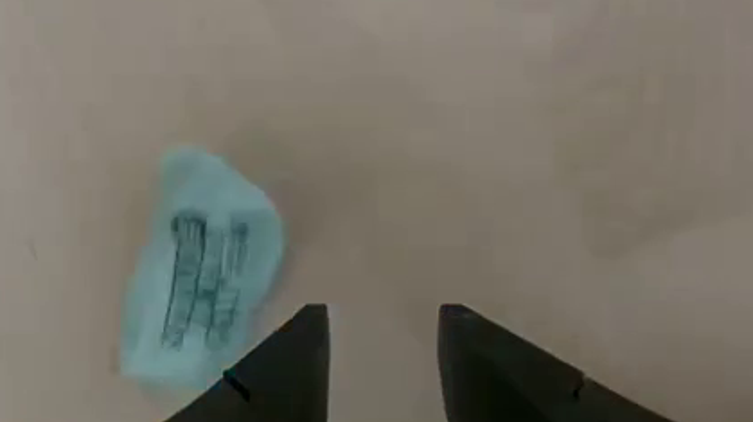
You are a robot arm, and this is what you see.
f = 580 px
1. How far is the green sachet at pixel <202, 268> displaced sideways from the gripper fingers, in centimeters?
Left 4.0 centimeters.
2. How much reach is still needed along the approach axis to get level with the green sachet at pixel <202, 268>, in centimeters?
Approximately 3.1 centimeters.
